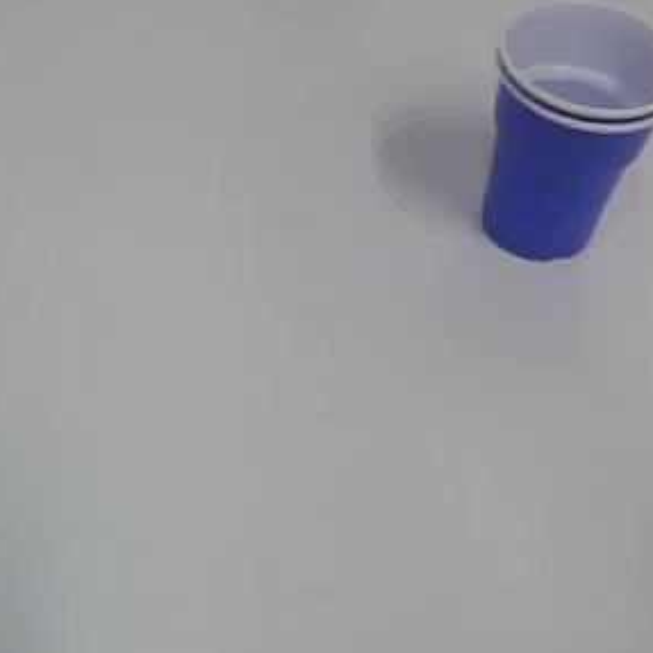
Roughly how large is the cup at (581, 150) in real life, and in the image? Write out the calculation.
Physical span ≈ 10.4 cm
Edges: (571, 255), (595, 8)
Span in the image = √((595 − 571)² + (255 − 8)²) = 248 px
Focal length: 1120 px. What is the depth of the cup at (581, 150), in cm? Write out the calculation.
Distance from the camera = focal length × physical span / span in the image = 1120 × 10.4 / 248 = 47.0 cm
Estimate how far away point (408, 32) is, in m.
0.593
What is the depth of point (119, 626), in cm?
38.1
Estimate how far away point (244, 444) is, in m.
0.429
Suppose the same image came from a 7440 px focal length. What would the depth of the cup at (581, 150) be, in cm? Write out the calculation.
Distance from the camera = focal length × physical span / span in the image = 7440 × 10.4 / 248 = 312.0 cm
